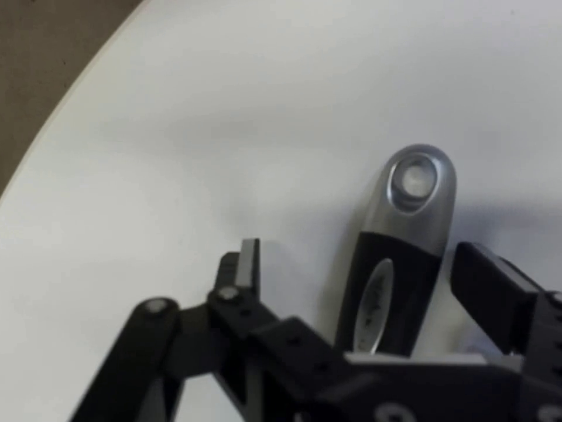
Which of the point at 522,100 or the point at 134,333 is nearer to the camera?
the point at 134,333

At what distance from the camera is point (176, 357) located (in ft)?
0.351

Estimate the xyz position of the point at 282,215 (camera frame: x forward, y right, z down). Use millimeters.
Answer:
(179, 1, 2)

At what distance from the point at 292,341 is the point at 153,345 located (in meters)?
0.032

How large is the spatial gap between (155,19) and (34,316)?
0.157m

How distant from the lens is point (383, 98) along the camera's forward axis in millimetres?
160

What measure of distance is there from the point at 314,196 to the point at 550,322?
3.60 inches

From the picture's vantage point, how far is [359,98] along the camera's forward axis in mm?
161

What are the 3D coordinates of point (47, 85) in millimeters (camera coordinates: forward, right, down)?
(1056, -575, -309)

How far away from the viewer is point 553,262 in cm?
15.9

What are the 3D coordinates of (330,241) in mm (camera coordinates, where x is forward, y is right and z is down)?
(177, 20, 13)

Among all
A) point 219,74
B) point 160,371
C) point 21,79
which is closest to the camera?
point 160,371

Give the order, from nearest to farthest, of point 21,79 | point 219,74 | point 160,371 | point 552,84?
point 160,371 → point 552,84 → point 219,74 → point 21,79

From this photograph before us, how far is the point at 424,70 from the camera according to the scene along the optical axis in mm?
154

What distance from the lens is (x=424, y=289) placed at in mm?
148

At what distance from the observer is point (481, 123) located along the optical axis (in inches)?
6.07

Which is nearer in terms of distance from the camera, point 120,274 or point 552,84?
point 552,84

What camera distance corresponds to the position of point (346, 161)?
168 millimetres

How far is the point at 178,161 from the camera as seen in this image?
0.599 ft

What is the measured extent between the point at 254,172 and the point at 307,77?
0.140ft

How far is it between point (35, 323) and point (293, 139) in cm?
16.2

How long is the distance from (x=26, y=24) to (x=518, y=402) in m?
1.249

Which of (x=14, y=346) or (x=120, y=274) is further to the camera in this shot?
(x=14, y=346)
